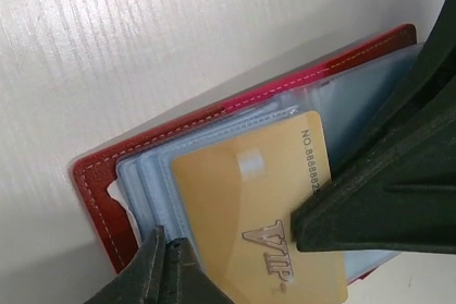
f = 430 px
Prompt: What distance is the red cover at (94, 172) from the robot's fingertips?
A: 1.5 inches
B: 0.2 inches
C: 0.4 inches
D: 0.8 inches
Response: A: 1.5 inches

Prompt: In 3D, how far are the fingertips from the gold card?
A: 1.3 inches
B: 2.4 inches
Response: A: 1.3 inches

